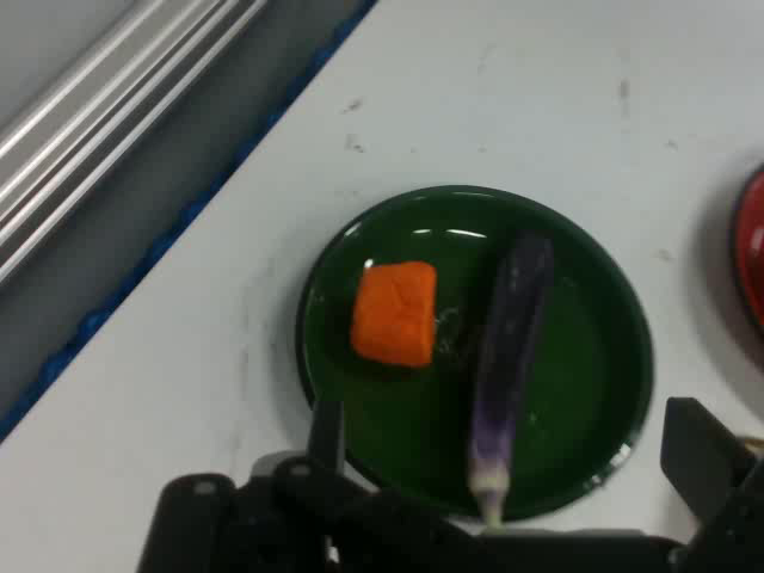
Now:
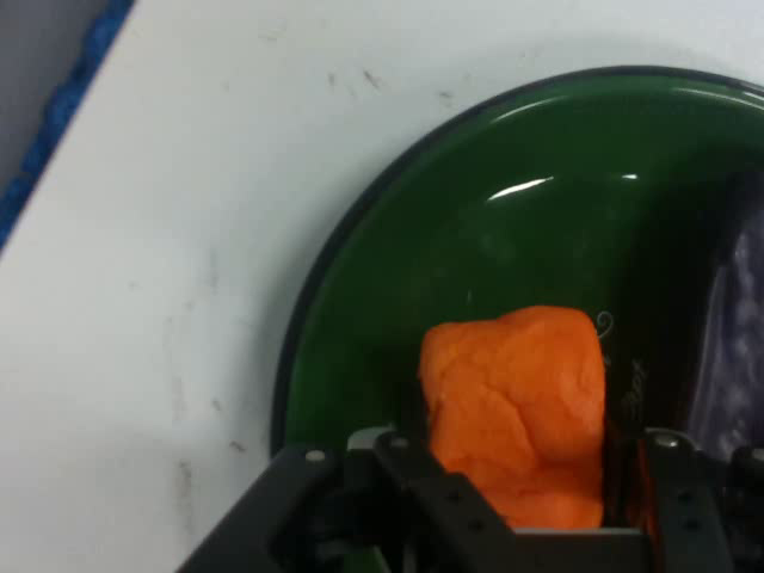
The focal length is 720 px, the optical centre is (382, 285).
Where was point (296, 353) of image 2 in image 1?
[309, 291]
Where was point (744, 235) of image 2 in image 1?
[515, 251]
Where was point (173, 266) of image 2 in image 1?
[249, 261]
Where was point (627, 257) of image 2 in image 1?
[476, 273]
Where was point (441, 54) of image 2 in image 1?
[390, 182]
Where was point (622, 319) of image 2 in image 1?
[473, 301]
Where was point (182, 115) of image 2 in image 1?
[262, 197]
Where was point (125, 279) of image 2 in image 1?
[224, 265]
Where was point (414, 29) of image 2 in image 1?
[378, 171]
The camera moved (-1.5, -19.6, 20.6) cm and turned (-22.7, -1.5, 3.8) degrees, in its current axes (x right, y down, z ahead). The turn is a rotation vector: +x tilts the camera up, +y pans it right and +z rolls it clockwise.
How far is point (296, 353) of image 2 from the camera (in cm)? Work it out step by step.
Same point in image 1: (309, 291)
Lens distortion: small
Corrected for the turn = (309, 291) rotated by (22.7, 1.5, -3.8) degrees = (314, -4)
Shift in y = -4 - 353 = -357 px
Pixels from centre = -4 - 285 = -289 px
Depth = (focal length * move down - pixels from centre * move ahead) / shift = (720 * (-19.6) - (-289) * 20.6) / (-357) = (-14112 - (-5953.4)) / (-357) = -8158.6 / (-357) = 22.9 cm
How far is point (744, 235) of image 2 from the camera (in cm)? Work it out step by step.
Same point in image 1: (515, 251)
Lens distortion: small
Corrected for the turn = (515, 251) rotated by (22.7, 1.5, -3.8) degrees = (537, -69)
Shift in y = -69 - 235 = -304 px
Pixels from centre = -69 - 285 = -354 px
Depth = (focal length * move down - pixels from centre * move ahead) / shift = (720 * (-19.6) - (-354) * 20.6) / (-304) = (-14112 - (-7292.4)) / (-304) = -6819.6 / (-304) = 22.4 cm
